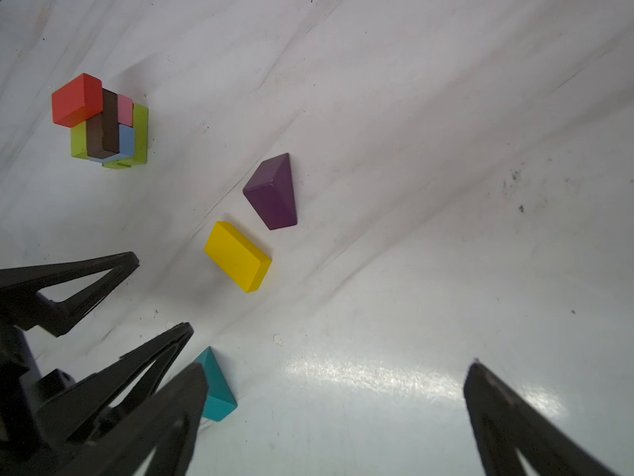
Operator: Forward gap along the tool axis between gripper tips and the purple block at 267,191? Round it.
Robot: 13 centimeters.
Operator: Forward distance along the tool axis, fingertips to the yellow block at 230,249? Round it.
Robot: 14 centimeters.
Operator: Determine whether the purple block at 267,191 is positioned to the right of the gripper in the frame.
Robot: No.
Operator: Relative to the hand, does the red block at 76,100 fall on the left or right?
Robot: Left.
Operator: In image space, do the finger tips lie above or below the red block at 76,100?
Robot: Below.
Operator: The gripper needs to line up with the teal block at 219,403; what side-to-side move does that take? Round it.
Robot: 10 centimeters left.
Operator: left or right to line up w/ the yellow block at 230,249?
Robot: Left.
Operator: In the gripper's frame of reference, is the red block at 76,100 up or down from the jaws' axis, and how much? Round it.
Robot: 7 centimeters up.
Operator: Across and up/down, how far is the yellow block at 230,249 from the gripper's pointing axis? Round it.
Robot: 9 centimeters left, 3 centimeters down.
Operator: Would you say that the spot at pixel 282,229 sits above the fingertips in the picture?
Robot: Yes.
